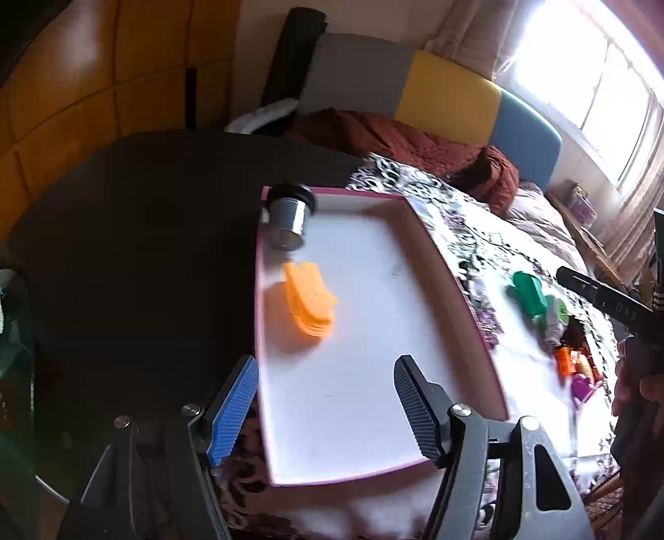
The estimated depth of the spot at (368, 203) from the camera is 31.8 cm.
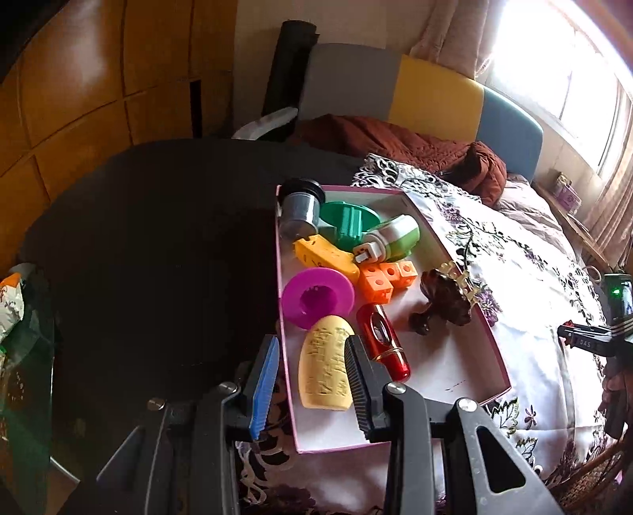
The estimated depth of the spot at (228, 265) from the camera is 24.5 cm.
